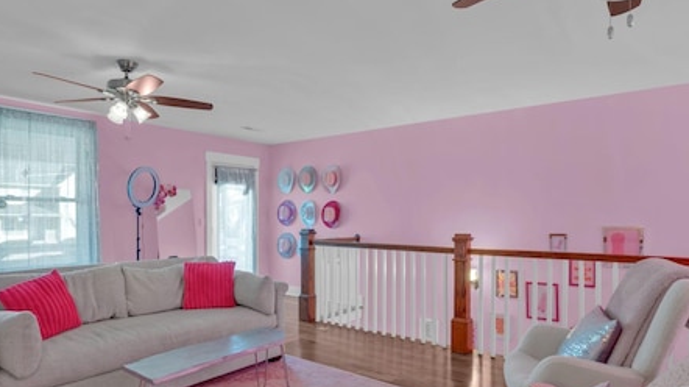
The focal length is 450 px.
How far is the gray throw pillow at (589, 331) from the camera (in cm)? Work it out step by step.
Opposite edges: (600, 306), (571, 357)
True size ≈ 27.2 cm
Size in the image = √((600 − 571)² + (357 − 306)²) = 59 px
Depth = focal length × true size ÷ size in the image = 450 × 27.2 ÷ 59 = 207.5 cm
